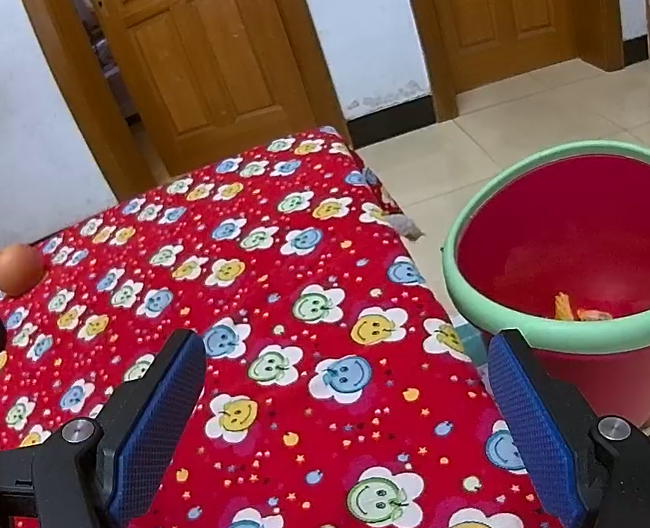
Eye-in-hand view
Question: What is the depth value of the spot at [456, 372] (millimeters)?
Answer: 253 mm, roughly.

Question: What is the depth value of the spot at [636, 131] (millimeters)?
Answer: 1283 mm, roughly.

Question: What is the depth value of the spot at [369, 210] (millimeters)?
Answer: 409 mm, roughly.

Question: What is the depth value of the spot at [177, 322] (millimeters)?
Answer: 371 mm, roughly.

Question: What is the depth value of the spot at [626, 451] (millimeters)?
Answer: 66 mm, roughly.

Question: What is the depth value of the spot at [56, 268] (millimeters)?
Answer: 531 mm, roughly.

